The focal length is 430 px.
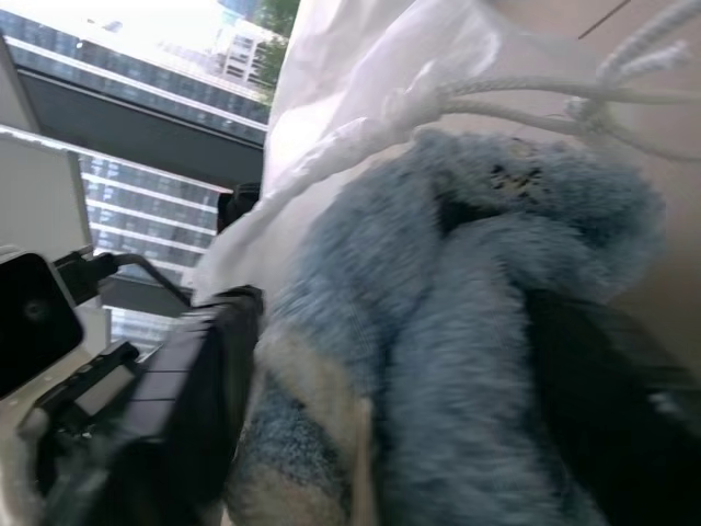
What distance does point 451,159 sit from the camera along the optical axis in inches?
3.35

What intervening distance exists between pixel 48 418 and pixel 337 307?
11.9 cm

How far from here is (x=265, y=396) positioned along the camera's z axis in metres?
0.07

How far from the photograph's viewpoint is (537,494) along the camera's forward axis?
6.6 cm

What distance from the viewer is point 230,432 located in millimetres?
75

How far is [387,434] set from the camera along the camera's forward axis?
0.235 ft

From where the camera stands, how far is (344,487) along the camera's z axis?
0.07 meters

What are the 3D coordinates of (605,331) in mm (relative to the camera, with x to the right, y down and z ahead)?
(43, 11, 71)

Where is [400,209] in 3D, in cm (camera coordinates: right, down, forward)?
(1.0, -1.0, 8.1)

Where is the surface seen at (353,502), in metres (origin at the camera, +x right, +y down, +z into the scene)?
(0.001, 0.038, 0.069)

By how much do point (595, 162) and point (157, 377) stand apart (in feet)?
0.29

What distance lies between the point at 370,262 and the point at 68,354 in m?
0.13

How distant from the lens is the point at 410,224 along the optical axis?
8.2 cm

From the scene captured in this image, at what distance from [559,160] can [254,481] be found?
0.08 m

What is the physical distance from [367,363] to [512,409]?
1.01 inches

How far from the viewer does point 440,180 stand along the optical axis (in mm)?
85

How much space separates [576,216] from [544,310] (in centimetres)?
2.2

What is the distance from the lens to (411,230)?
8.2 centimetres
